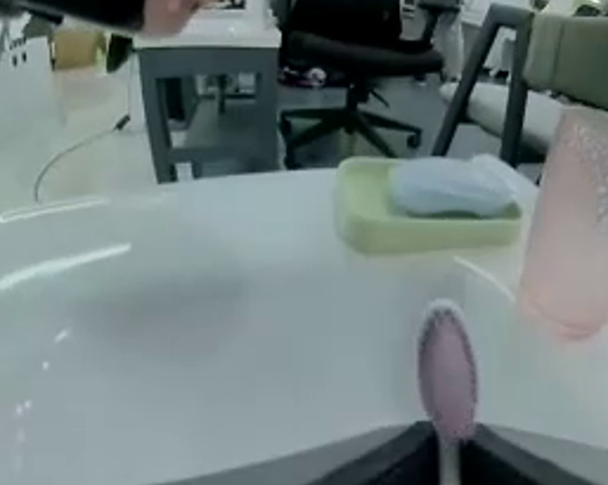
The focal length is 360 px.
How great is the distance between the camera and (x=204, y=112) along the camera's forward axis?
59.38 inches

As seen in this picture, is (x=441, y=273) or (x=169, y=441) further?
(x=441, y=273)

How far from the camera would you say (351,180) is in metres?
0.246

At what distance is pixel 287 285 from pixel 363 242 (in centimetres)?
4.8

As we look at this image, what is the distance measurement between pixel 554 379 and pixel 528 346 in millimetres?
21

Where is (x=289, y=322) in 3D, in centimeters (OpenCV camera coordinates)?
(-0.7, 3.6, 16.5)

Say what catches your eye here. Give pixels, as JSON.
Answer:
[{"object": "lilac toothbrush", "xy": [448, 379]}]

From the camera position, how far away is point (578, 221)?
0.389ft

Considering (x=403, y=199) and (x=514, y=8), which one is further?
(x=514, y=8)

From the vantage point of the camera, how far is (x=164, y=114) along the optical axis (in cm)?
110.2

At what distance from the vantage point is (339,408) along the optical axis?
0.131 m

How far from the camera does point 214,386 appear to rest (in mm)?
143

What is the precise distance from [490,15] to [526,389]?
647mm

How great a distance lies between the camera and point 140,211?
24.2 cm

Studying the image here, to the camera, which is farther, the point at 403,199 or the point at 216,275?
the point at 403,199

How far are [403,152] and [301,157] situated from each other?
0.454 metres

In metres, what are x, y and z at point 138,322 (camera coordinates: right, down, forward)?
(-0.078, 0.036, 0.171)

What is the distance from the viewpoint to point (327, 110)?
1527 mm
